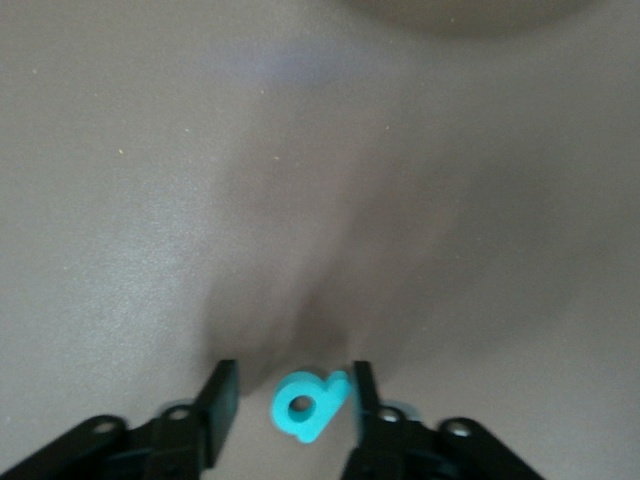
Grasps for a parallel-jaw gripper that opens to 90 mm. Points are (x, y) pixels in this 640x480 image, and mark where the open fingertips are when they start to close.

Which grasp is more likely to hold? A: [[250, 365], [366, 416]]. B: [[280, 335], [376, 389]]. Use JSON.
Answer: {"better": "A", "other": "slips"}

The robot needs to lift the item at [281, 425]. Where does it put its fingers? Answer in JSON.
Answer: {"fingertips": [[260, 364], [353, 420]]}

